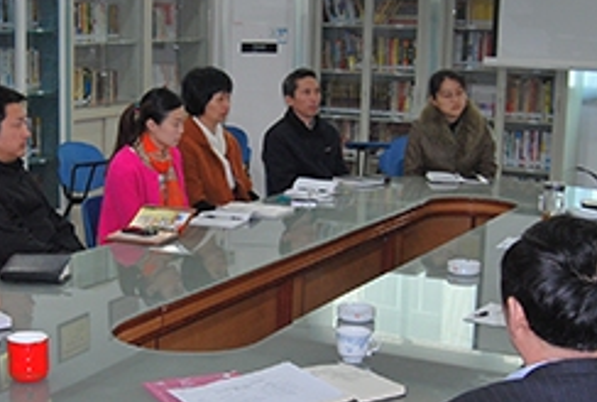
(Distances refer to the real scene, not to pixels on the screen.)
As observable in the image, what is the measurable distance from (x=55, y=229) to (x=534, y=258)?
110 inches

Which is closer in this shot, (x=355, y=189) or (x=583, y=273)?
(x=583, y=273)

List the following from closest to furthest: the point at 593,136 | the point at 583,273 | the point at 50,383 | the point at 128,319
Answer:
the point at 583,273 < the point at 50,383 < the point at 128,319 < the point at 593,136

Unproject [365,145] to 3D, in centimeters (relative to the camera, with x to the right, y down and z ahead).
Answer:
(47, -39, 770)

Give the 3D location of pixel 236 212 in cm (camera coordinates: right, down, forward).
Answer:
(-27, 5, 449)

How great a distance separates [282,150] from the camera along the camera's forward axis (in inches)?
229

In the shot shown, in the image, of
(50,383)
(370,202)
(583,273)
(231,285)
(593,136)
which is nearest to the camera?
(583,273)

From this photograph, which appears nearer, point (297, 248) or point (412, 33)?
point (297, 248)

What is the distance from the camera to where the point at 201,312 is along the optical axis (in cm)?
322

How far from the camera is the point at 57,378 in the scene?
2.36 meters

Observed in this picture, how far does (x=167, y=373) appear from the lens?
2.43m

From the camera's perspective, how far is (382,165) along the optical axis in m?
6.86

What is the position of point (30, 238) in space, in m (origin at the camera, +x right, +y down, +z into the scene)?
(-1.01, 0.14, 3.93)

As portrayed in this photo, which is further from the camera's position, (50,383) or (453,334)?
(453,334)

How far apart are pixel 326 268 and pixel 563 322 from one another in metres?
2.60

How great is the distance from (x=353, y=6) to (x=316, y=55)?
0.48 meters

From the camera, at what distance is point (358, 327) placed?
2616 millimetres

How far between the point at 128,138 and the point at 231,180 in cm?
86

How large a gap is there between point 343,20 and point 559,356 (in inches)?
279

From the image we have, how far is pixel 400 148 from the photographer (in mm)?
6880

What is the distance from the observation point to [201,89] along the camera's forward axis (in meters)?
5.20

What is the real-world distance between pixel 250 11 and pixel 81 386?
6.67 m

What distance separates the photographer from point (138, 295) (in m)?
3.09
